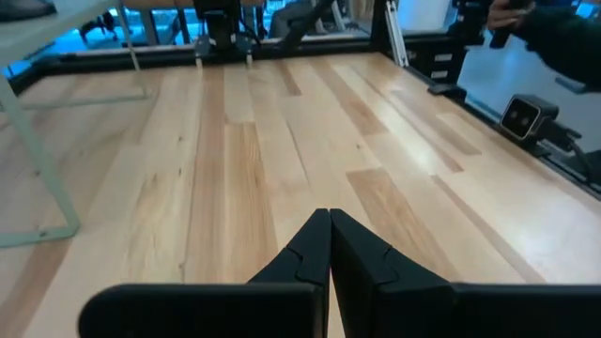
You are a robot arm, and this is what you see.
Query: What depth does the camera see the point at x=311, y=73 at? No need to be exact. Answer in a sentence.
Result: The distance from the camera to the point at x=311, y=73 is 24in.
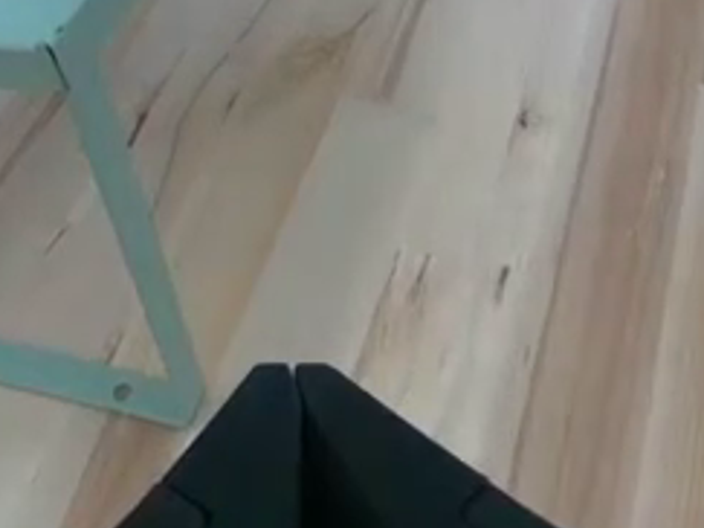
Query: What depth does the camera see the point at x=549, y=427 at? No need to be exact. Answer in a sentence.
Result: The distance from the camera to the point at x=549, y=427 is 11in.
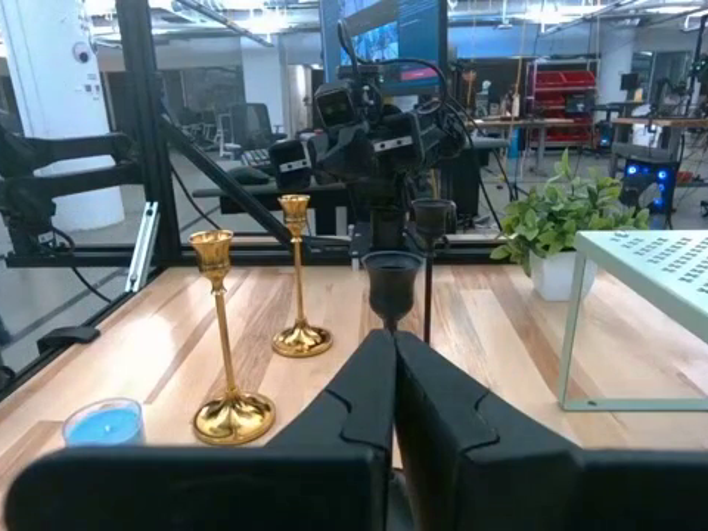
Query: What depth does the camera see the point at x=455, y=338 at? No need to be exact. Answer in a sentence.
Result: The distance from the camera to the point at x=455, y=338 is 21in.
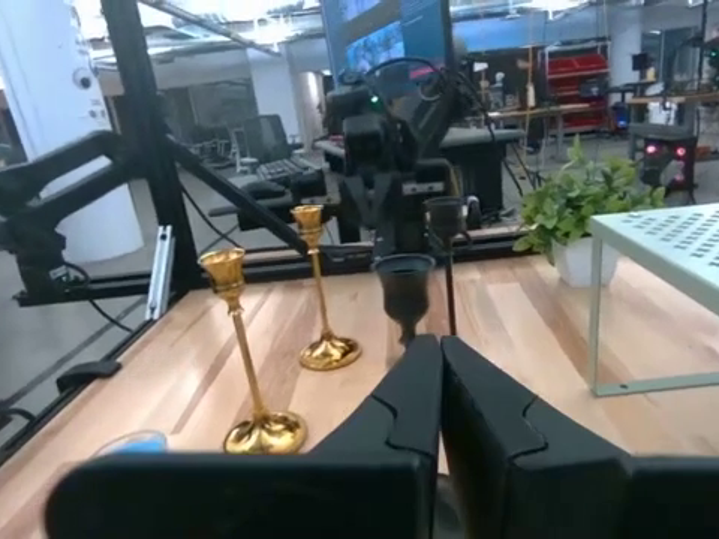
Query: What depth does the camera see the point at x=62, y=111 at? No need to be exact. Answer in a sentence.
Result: The distance from the camera to the point at x=62, y=111 is 137in.
